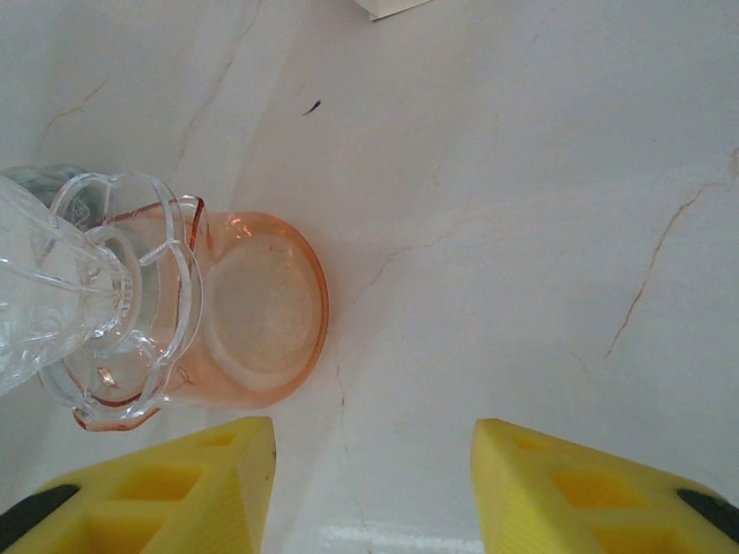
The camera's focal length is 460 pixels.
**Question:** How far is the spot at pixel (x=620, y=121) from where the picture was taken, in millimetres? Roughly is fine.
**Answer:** ~181mm

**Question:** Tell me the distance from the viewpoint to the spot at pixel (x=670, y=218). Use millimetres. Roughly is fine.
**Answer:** ~171mm

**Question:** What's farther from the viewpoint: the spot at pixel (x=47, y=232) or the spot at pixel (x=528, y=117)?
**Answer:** The spot at pixel (x=528, y=117)

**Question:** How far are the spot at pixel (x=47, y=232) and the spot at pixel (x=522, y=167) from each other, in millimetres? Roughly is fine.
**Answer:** ~177mm

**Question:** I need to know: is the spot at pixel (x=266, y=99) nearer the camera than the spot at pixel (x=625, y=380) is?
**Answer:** Nope

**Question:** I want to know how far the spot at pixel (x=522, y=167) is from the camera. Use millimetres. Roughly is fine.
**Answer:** ~197mm

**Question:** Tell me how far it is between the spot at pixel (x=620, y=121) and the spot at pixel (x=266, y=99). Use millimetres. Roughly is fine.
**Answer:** ~185mm

